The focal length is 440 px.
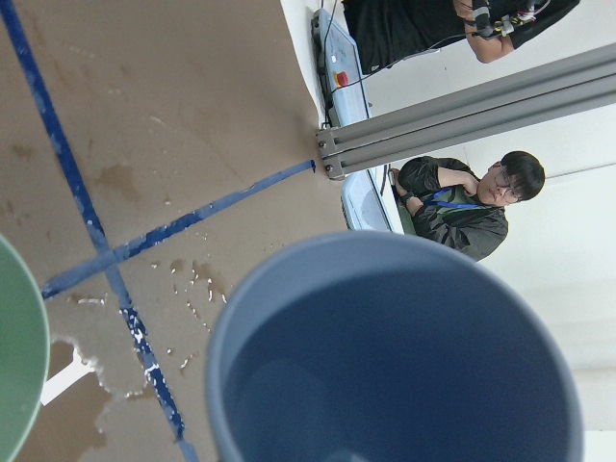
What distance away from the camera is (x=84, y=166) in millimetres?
271

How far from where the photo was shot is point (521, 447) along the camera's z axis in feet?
0.415

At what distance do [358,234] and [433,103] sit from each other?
436 mm

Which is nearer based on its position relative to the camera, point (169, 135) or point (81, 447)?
point (81, 447)

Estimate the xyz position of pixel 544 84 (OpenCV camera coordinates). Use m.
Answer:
(0.251, -0.155, 0.475)

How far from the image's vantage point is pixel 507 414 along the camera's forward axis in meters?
0.132

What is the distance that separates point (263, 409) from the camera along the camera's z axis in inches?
6.05

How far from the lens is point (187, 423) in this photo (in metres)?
0.304

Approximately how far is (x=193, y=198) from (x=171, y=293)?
8.1 centimetres

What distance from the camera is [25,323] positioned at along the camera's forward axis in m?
0.187

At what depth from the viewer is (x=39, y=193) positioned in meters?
0.243

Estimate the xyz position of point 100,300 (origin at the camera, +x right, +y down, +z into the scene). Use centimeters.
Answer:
(-12.4, 4.2, 26.4)

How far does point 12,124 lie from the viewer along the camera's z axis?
0.777ft

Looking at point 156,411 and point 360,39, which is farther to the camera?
point 360,39

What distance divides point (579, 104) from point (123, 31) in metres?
0.446

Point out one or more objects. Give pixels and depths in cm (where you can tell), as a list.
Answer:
- operator (462, 207): 181.1 cm
- cup (404, 356)

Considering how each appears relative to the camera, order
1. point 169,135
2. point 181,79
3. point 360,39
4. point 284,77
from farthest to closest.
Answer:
point 360,39 → point 284,77 → point 181,79 → point 169,135

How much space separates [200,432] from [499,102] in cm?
44.8
